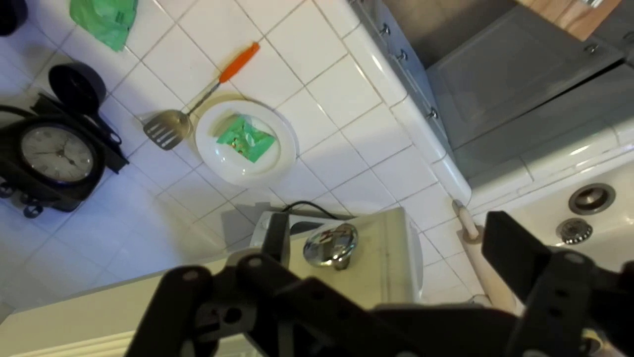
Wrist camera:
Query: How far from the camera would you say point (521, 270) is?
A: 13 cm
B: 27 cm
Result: A
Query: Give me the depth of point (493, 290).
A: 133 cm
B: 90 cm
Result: B
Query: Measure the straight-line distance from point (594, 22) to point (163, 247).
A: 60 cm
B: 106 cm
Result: B
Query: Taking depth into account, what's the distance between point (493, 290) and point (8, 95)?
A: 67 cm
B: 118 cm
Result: B
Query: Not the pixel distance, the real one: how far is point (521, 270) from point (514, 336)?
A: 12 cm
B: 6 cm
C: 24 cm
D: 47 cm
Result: B
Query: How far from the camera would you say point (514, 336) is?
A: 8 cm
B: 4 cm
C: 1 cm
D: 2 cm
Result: A
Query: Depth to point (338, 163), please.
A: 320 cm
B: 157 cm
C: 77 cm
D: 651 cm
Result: C
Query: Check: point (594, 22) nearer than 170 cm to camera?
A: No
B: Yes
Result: B
